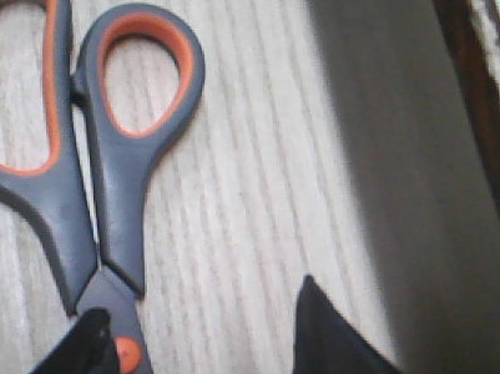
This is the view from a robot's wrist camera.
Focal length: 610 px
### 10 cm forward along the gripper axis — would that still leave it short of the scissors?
No

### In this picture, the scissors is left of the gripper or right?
Left

